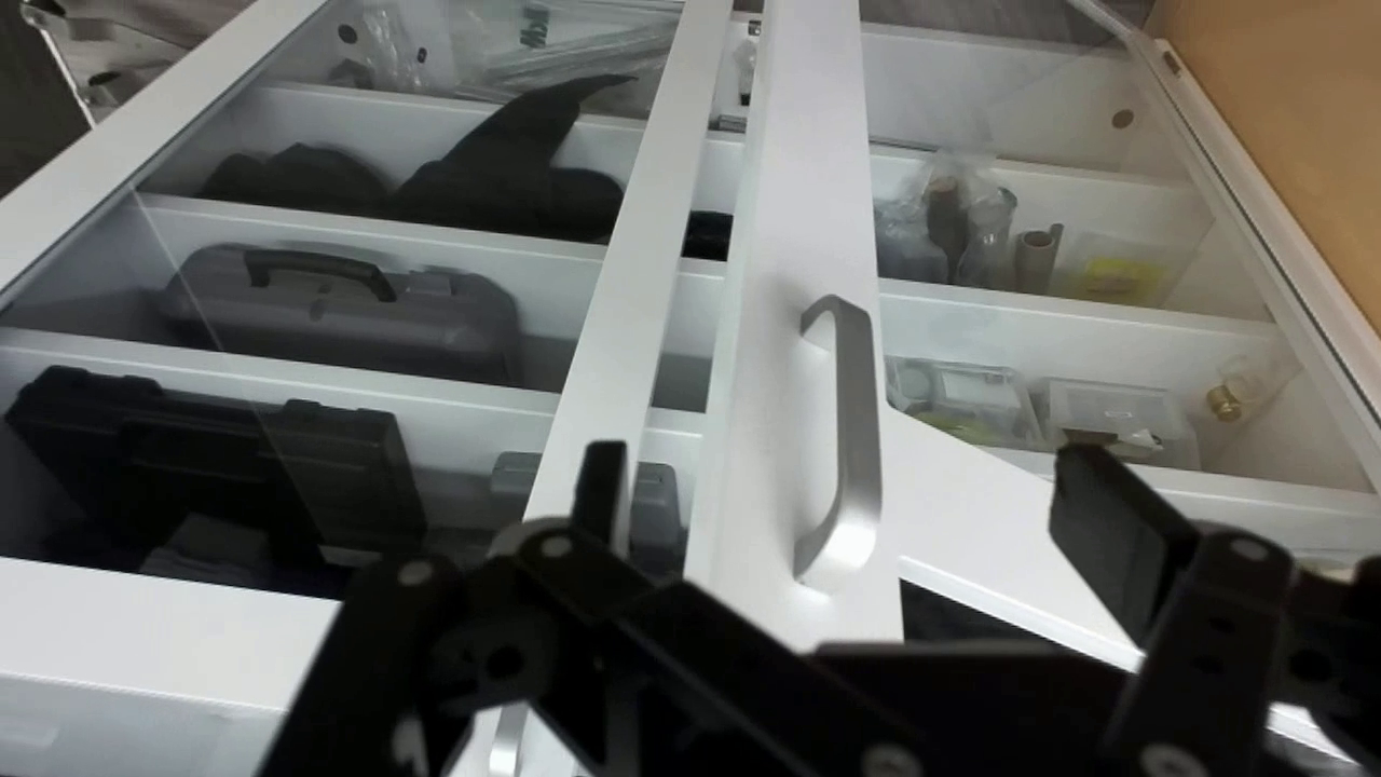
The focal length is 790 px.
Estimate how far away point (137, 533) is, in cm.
72.4
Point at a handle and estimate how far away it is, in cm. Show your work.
Position in the image: (357, 271)
Edge pixels: (245, 265), (388, 282)
Apparent size = sqrt((388 - 245)**2 + (282 - 265)**2) = 144 px
Real size ~ 14.0 cm
Depth = focal length * real size / apparent size = 790 * 14.0 / 144 = 76.8 cm
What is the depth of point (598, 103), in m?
1.003
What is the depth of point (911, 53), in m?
1.160
